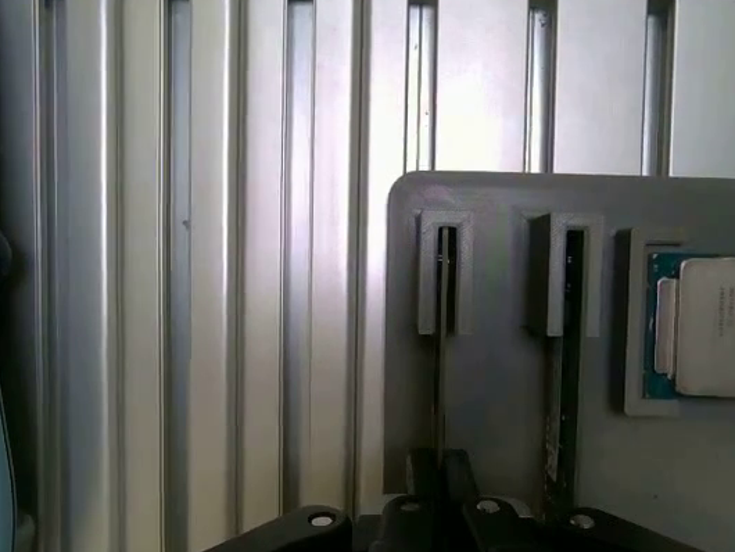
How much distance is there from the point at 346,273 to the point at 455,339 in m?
0.042

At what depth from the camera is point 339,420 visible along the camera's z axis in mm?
183

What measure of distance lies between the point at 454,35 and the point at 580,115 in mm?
50

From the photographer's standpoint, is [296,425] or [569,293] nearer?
[569,293]

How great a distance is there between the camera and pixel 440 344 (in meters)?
0.167

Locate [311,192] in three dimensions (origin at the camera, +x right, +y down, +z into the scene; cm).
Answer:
(-1.8, -2.8, 18.4)

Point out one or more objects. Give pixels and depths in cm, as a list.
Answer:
- ram (444, 336): 16.4 cm
- processor chip (728, 323): 15.8 cm
- grey holder (499, 377): 17.3 cm
- ribbed aluminium table (230, 305): 18.5 cm

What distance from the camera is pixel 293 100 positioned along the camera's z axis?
18.6 cm

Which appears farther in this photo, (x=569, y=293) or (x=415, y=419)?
(x=415, y=419)

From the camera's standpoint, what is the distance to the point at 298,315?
0.608ft

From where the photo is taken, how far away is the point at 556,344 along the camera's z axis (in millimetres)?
166

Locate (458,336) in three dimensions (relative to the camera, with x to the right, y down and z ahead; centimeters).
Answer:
(2.9, 2.0, 17.4)

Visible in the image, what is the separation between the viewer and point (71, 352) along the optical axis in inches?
7.30

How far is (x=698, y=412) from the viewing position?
0.171 metres

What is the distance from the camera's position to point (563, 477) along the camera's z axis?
16.3cm

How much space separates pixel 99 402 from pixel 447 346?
0.118 metres

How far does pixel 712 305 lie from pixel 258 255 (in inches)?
5.65
